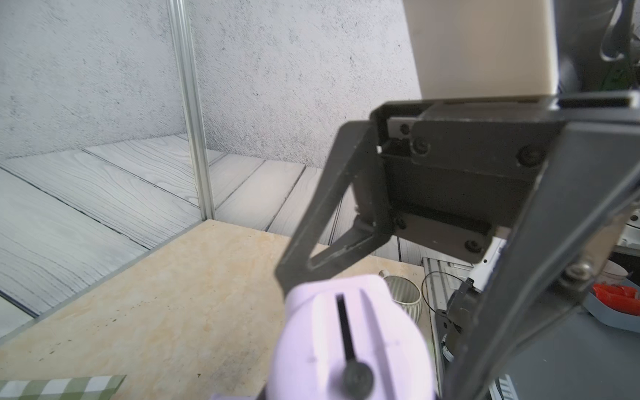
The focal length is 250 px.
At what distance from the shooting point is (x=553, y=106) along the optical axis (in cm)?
8.1

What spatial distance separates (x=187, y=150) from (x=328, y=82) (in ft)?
1.484

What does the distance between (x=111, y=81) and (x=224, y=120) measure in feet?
0.813

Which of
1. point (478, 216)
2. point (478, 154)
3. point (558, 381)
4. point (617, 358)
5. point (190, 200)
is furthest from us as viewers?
point (190, 200)

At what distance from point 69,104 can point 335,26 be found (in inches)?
21.79

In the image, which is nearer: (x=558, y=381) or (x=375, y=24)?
(x=558, y=381)

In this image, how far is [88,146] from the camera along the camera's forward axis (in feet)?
1.783

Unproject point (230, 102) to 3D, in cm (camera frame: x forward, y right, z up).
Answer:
(74.1, -24.7, 25.4)

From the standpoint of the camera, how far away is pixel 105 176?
0.572m

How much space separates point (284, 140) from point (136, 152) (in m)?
0.354

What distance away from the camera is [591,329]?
0.492m

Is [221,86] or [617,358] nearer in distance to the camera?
[617,358]

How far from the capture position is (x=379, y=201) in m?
0.130

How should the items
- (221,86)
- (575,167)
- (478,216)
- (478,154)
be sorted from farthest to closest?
(221,86)
(478,216)
(478,154)
(575,167)

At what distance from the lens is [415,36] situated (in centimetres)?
10.4

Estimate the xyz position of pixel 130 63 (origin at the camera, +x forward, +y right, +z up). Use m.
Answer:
(0.603, -0.412, 0.277)

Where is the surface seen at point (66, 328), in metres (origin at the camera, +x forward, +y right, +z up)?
(0.438, -0.428, -0.205)

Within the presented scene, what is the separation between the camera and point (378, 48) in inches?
23.59

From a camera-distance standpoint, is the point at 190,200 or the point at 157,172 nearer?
the point at 157,172

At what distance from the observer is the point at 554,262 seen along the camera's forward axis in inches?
2.14

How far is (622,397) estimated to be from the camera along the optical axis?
35.9cm

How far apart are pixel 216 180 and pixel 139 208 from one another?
0.733 ft

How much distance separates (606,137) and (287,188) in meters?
0.731
